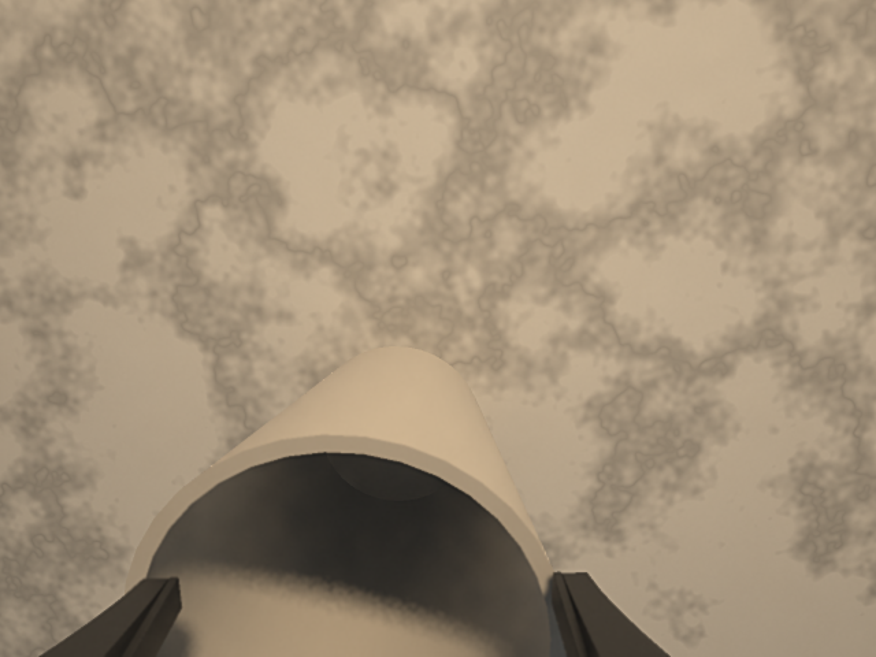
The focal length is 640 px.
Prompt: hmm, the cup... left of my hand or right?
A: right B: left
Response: B

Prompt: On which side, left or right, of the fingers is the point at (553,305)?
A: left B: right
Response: B

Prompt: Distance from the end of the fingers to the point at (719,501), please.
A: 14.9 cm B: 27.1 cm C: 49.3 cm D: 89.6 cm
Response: A

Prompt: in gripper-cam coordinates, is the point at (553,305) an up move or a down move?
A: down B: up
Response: B

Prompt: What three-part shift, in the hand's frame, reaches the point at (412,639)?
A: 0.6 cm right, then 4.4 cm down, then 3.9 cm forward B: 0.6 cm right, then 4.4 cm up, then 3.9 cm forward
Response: A

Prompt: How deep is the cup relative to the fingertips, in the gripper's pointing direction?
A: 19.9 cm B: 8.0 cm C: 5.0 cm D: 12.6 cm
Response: B

